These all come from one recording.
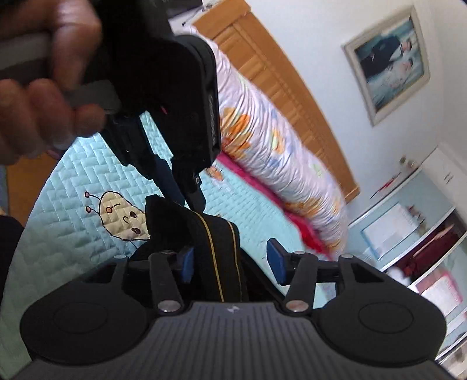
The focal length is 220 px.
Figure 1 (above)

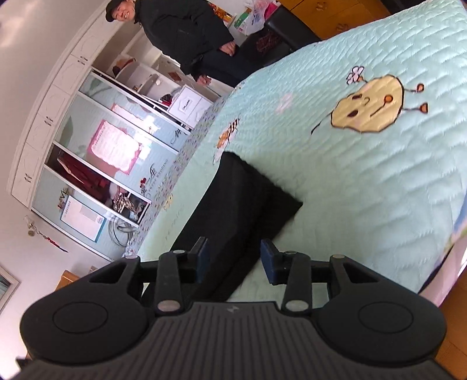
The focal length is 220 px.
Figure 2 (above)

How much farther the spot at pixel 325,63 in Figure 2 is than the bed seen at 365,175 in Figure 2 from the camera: six inches.
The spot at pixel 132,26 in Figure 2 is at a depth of eighty inches.
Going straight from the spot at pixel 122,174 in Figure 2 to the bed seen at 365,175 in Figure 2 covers one hundred three inches.
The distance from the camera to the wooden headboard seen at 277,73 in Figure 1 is thirty-seven inches.
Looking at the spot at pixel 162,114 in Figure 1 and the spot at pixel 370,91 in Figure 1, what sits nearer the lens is the spot at pixel 162,114 in Figure 1.
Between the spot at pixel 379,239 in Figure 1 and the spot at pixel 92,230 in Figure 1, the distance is one hundred two inches.
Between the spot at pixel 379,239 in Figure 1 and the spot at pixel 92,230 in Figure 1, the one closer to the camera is the spot at pixel 92,230 in Figure 1.
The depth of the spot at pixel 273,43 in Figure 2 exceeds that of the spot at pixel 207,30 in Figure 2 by sixteen inches.
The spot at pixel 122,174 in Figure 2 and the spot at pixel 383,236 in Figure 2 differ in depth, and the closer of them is the spot at pixel 383,236 in Figure 2.
